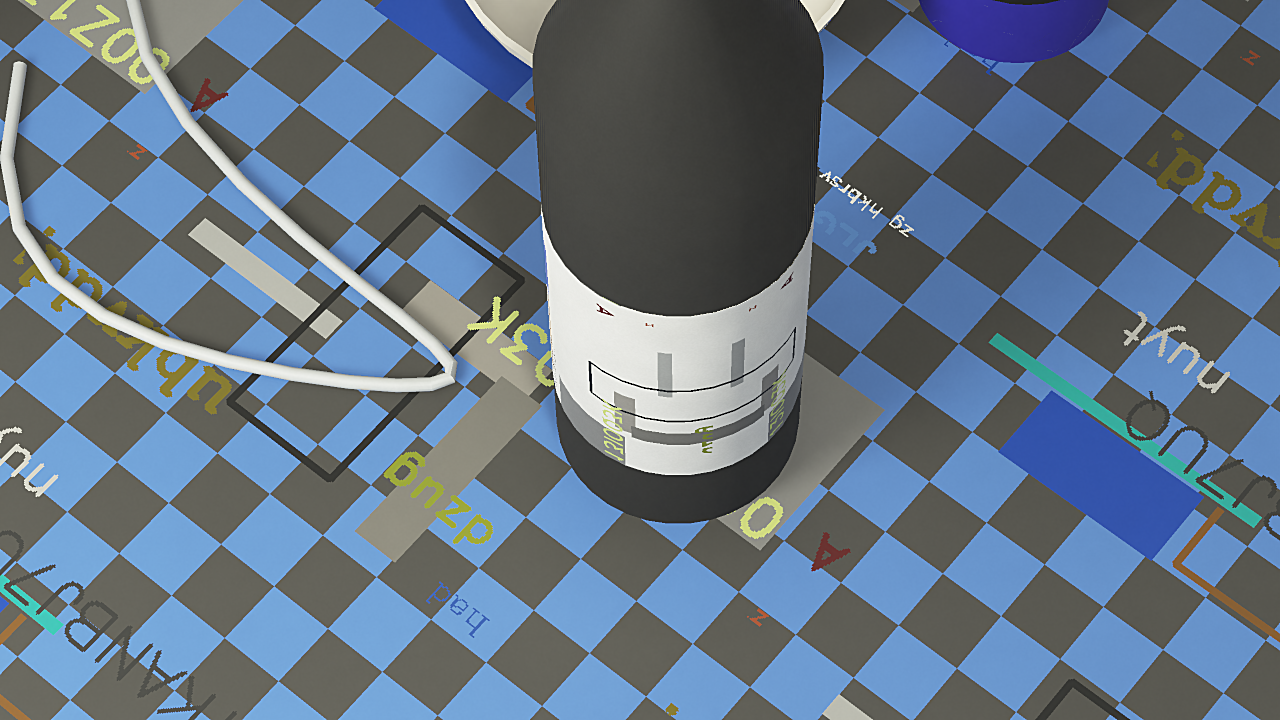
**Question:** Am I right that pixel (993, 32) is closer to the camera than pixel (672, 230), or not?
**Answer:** No.

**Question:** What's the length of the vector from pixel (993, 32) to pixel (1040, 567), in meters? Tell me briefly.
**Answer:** 0.214 metres

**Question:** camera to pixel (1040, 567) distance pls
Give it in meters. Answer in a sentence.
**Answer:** Pixel (1040, 567) sits about 1.185 metres away.

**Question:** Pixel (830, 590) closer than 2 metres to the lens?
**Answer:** Yes.

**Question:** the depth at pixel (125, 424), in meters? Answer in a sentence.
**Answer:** Pixel (125, 424) sits about 1.214 metres away.

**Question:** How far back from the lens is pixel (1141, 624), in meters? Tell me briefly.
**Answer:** 1.174 metres from the camera.

